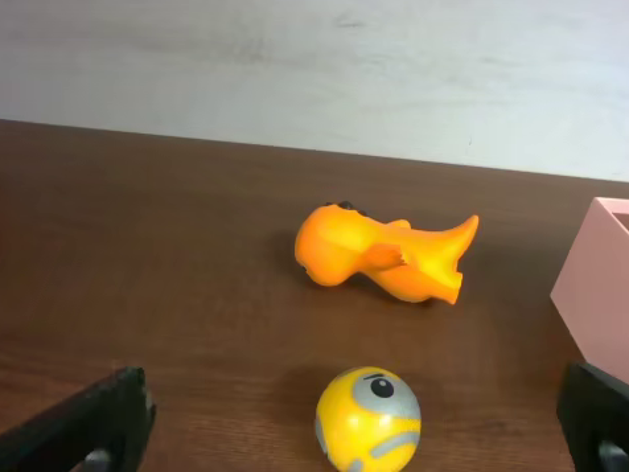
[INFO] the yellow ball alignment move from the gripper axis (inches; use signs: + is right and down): (0.2, 3.9)
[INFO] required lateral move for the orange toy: right
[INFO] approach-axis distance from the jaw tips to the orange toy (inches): 8.4
